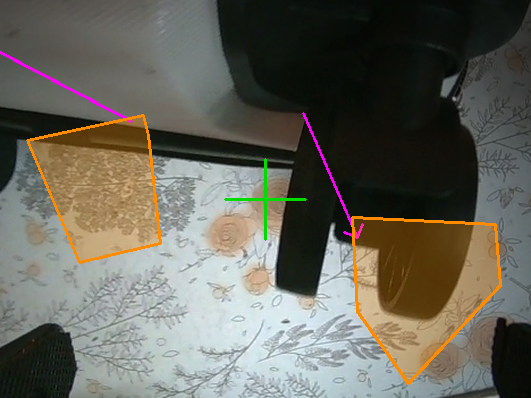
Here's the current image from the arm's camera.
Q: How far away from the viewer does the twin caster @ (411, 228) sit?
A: 4.2 inches
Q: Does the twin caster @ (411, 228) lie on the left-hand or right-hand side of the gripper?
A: right
